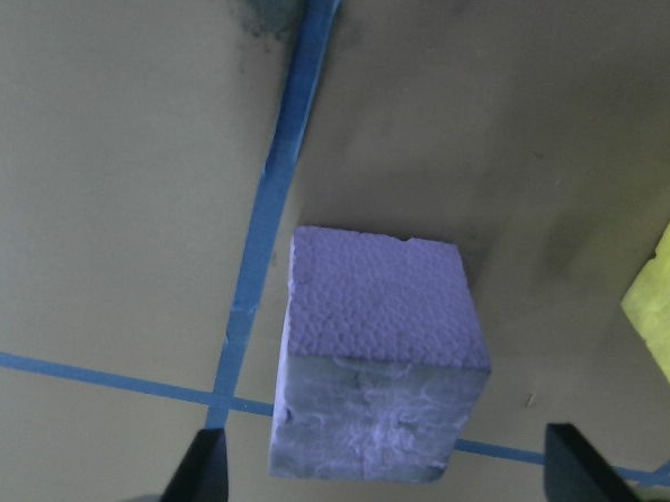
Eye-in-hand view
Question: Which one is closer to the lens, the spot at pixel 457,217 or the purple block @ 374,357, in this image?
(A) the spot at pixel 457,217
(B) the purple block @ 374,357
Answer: B

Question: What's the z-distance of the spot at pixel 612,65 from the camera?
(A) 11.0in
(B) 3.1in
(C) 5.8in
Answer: C

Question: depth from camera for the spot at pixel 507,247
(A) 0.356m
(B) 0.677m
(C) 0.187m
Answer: C

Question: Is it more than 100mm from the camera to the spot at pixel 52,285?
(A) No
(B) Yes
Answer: B

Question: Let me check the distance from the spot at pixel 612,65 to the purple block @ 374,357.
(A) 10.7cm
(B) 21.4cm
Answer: A

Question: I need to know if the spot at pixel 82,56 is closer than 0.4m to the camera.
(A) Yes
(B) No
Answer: A

